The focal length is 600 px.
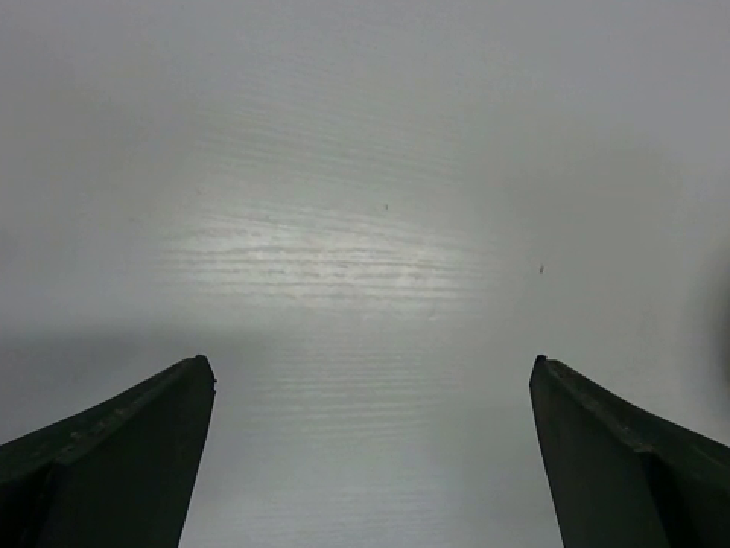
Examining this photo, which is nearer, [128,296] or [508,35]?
[128,296]

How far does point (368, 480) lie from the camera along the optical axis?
292 mm

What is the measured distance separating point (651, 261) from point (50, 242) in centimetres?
32.7

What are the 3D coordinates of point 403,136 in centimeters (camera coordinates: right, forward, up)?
(2.0, 29.9, 6.8)

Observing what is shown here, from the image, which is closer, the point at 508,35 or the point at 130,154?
the point at 130,154

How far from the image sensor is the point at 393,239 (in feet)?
0.974

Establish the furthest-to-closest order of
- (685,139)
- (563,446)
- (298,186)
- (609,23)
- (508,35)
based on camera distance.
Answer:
(685,139)
(609,23)
(508,35)
(298,186)
(563,446)

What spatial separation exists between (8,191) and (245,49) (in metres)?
0.113

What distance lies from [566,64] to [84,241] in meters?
0.267

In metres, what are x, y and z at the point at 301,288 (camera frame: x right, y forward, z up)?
(-0.029, 0.279, -0.007)

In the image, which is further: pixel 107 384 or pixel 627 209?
pixel 627 209

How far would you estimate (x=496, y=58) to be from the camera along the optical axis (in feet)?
1.048

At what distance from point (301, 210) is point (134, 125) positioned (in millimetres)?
78

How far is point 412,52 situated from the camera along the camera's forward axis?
0.301 m

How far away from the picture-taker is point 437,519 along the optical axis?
307 mm

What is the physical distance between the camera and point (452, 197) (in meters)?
0.309

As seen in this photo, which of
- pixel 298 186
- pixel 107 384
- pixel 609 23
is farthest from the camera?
pixel 609 23

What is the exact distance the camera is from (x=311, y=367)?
28.1 centimetres

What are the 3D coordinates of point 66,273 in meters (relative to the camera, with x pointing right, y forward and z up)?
(-0.119, 0.243, 0.000)

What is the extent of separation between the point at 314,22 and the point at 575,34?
0.157 metres

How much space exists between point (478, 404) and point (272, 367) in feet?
0.375

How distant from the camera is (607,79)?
1.145 ft

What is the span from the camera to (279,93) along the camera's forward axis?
0.904 ft
